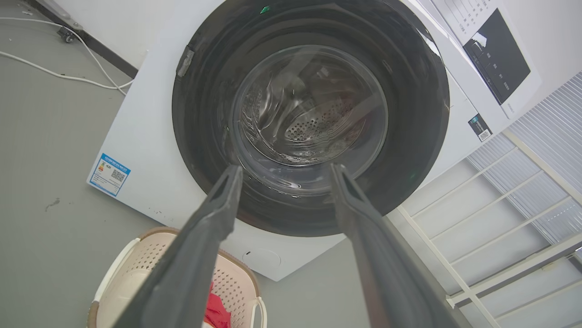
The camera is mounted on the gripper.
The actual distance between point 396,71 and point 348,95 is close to 10.2 cm.
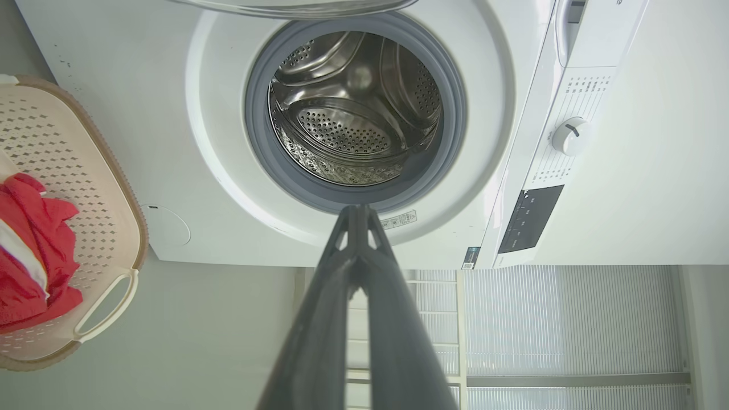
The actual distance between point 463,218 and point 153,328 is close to 75.0 cm.
